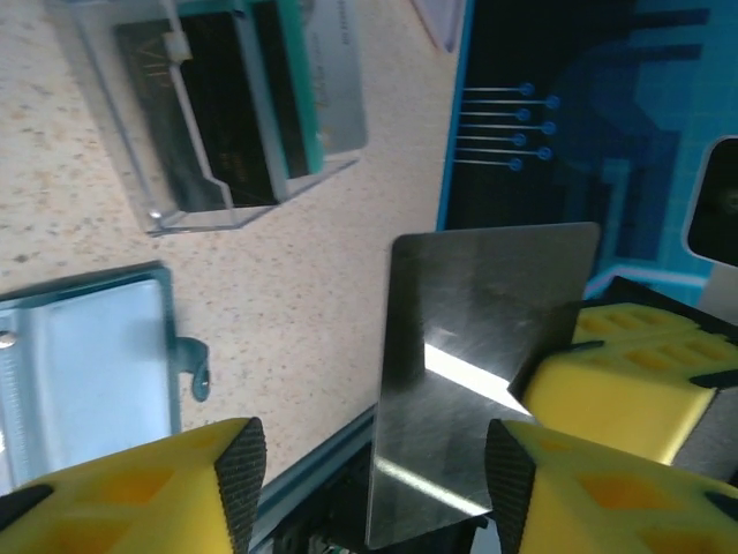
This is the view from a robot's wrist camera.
How far should the end effector advance along its axis to be level with the thin dark card at <484, 346>, in cm?
Answer: 1.9 centimeters
left/right distance from the fingertips to the thin dark card at <484, 346>
(in cm)
Answer: right 2.5 centimeters
How far above or below the gripper's pointing line is the thin dark card at <484, 346> in the wrist camera image, in cm?
Answer: up 1.1 centimeters
